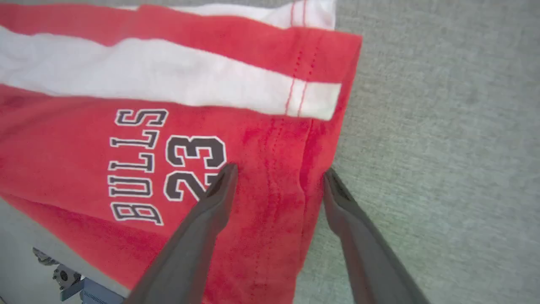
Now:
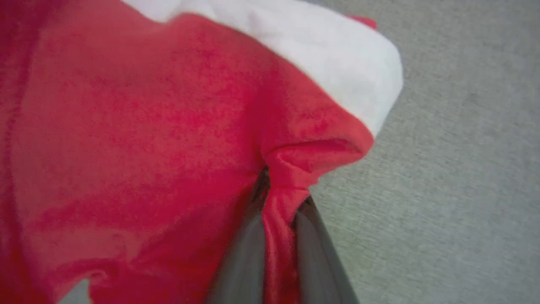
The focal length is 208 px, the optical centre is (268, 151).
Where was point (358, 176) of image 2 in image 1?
[375, 142]
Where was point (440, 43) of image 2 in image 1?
out of view
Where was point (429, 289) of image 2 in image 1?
[479, 272]
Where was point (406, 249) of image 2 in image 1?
[443, 225]
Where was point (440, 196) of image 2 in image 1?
[490, 158]
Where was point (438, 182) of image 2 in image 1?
[486, 141]
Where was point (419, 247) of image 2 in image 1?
[462, 223]
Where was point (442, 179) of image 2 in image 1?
[492, 136]
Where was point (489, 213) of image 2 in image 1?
out of view
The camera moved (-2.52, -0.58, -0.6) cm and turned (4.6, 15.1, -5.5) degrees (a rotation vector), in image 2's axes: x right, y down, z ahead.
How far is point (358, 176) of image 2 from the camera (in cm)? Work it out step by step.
Same point in image 1: (375, 142)
Lens distortion: small
Corrected for the turn = (375, 142) rotated by (-4.6, -15.1, 5.5) degrees = (312, 166)
Disparity in x = 312 - 358 = -46 px
Pixels from centre = 312 - 268 = 44 px
Depth = (focal length * move right - pixels from centre * move ahead) / disparity = (208 * (-2.52) - 44 * (-0.6)) / (-46) = (-524.16 - (-26.4)) / (-46) = -497.76 / (-46) = 10.8 cm
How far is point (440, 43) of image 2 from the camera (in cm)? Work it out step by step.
Same point in image 1: out of view, so can't triangulate
Estimated depth ~ 10.8 cm
